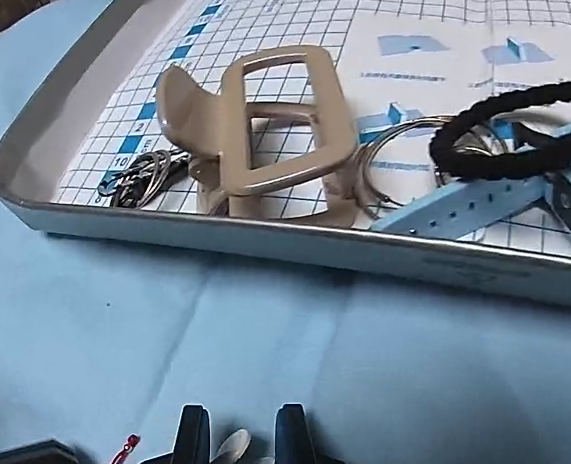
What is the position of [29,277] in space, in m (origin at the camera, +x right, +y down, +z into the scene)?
(-0.106, 0.017, 0.180)

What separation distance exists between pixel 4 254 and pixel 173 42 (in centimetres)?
13.4

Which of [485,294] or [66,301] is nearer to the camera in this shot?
[485,294]

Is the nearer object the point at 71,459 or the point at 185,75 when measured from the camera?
the point at 71,459

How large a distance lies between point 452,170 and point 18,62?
26.8cm

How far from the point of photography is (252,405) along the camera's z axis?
0.12 metres

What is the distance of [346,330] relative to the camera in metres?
0.12

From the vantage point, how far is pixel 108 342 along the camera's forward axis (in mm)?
146

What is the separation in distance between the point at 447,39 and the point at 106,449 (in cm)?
18.8

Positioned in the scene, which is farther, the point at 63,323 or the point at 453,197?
the point at 63,323

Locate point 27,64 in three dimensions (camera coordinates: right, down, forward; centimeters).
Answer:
(-15.3, -10.9, 25.3)

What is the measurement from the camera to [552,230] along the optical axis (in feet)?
0.38

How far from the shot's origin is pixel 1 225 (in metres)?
0.20

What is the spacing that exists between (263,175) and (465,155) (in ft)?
0.16

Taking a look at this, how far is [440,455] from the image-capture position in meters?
0.09

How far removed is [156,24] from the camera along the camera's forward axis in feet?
0.81

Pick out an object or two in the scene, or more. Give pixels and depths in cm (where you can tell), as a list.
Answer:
- grey tray (465, 271): 10.1 cm
- black hair tie (516, 131)

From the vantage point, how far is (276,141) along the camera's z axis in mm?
164
